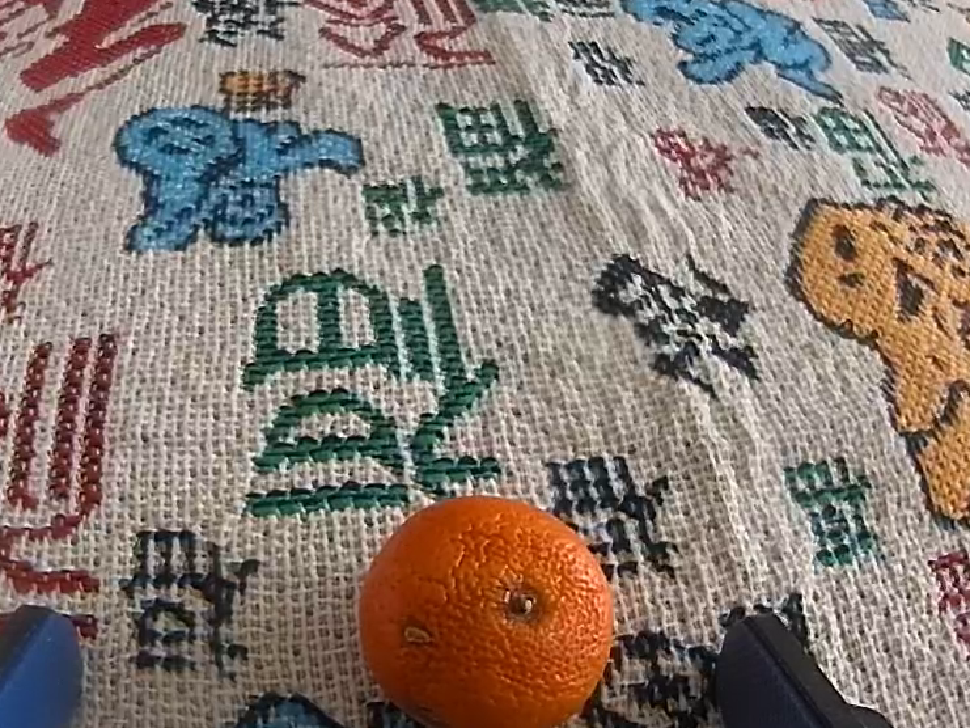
How far into the scene is the large orange fruit at pixel (486, 606), counting from the camera?
A) 2.5 cm B) 4.8 cm C) 9.3 cm
C
What gripper opening do I need for the large orange fruit at pixel (486, 606)?
A) 3.2 cm B) 2.1 cm
A
